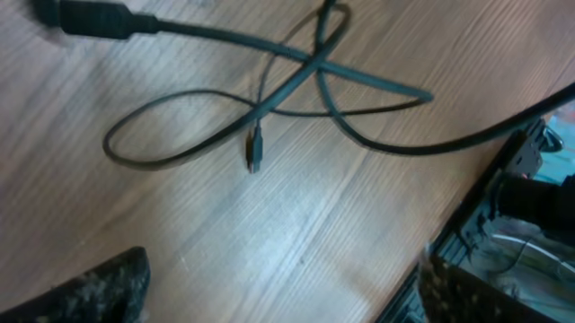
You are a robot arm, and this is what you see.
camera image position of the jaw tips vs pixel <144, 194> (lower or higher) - lower
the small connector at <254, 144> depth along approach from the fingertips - 20.7 cm
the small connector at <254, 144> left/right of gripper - left
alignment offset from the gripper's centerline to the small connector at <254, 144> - left by 3.4 cm; down by 4.4 cm
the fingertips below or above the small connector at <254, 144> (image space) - below
